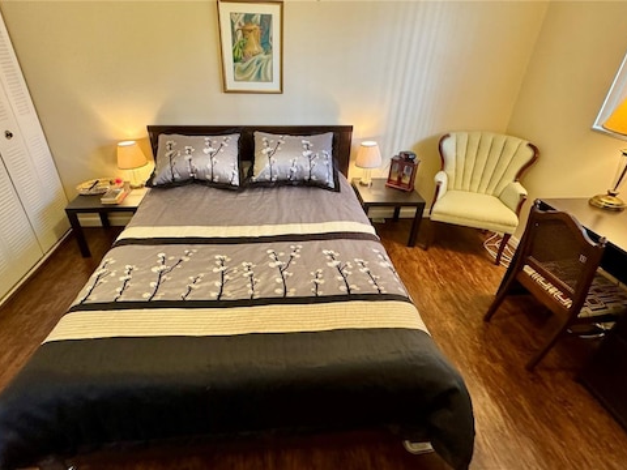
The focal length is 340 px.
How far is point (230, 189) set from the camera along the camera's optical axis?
7.46ft

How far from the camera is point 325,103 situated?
2.64 metres

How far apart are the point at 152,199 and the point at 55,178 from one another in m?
1.07

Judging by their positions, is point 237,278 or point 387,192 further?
point 387,192

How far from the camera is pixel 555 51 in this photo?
2442mm

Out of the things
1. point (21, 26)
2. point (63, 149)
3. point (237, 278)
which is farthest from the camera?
point (63, 149)

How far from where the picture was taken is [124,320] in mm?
1220

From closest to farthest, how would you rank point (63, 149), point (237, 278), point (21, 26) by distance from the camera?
point (237, 278) → point (21, 26) → point (63, 149)

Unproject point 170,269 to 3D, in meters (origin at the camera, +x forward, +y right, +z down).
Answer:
(1.49, -0.64, 0.16)

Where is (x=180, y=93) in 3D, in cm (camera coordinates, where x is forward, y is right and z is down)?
(245, -98, -104)

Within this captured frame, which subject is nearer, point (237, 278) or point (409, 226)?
point (237, 278)

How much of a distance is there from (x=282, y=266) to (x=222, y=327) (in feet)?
1.37

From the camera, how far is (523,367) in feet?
5.99

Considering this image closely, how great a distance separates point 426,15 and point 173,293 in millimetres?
2487

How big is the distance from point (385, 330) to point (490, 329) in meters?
1.14

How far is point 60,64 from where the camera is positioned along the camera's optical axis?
2253 millimetres

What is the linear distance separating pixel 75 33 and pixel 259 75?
1.22 meters

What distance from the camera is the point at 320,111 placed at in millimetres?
2665

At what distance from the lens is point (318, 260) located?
160 centimetres

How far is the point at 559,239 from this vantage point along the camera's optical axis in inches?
61.4

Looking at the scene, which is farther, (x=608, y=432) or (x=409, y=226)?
(x=409, y=226)

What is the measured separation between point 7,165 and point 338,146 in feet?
7.48

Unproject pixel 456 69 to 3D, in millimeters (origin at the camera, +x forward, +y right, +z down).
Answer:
(2636, 1087, -1261)
